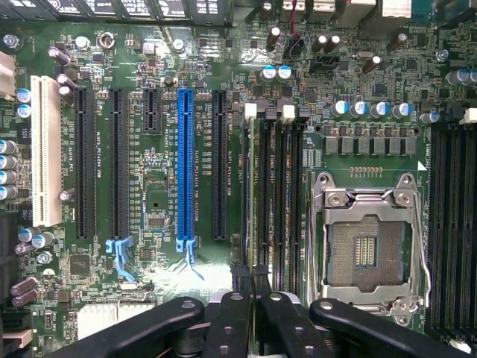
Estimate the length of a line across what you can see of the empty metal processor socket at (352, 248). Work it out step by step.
Actual span ≈ 7.8 cm
Edge pixels: (306, 248), (423, 249)
Span in pixels = √((423 − 306)² + (249 − 248)²) = 117 px
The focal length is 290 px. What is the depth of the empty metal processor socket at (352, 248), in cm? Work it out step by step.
Depth = focal length × actual span / span in pixels = 290 × 7.8 / 117 = 19.3 cm
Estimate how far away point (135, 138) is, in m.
0.182
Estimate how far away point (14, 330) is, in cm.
17.9
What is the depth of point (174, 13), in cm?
17.0
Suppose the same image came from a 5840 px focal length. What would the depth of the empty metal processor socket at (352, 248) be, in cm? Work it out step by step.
Depth = focal length × actual span / span in pixels = 5840 × 7.8 / 117 = 389.3 cm
